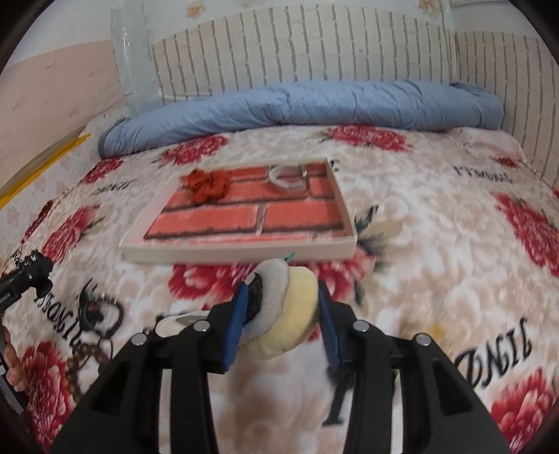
whats closer to the camera the spot at pixel (189, 331) or the spot at pixel (263, 331)
[A] the spot at pixel (263, 331)
[B] the spot at pixel (189, 331)

B

Looking from the camera, how much further away is the spot at pixel (278, 156) than the spot at pixel (263, 200)?
[A] 0.07 m
[B] 0.14 m

B

If I'm looking through this camera, how far away is the spot at pixel (220, 134)?
[A] 1.39 m
[B] 2.57 m
[C] 4.75 m
[D] 0.75 m

D

what depth is the spot at pixel (424, 211) at
[A] 0.44 m
[B] 0.29 m
[C] 0.65 m

B

How far away from the viewer does the spot at pixel (119, 228) sit?
[A] 0.36 m
[B] 0.19 m

A

How far does the spot at pixel (263, 331) sit from the spot at pixel (263, 200)?
[A] 0.07 m
[B] 0.04 m
[C] 0.28 m
[D] 0.14 m

C

